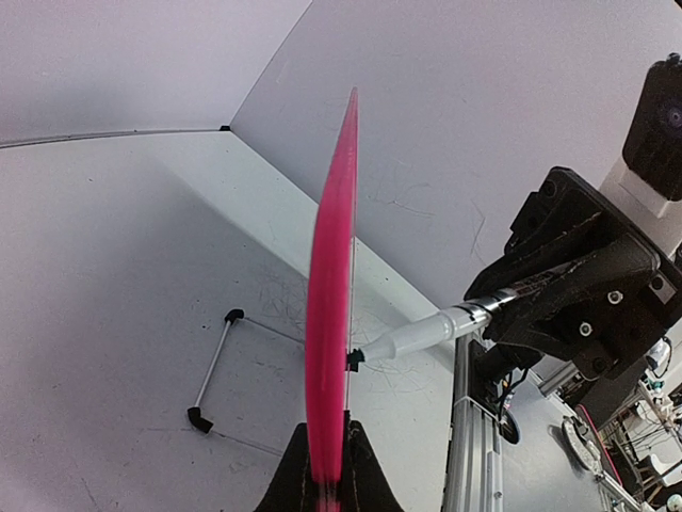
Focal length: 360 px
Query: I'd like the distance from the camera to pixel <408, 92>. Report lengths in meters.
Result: 0.728 m
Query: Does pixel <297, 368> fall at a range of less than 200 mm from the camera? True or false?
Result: false
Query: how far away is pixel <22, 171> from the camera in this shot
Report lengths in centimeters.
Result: 33.3 cm
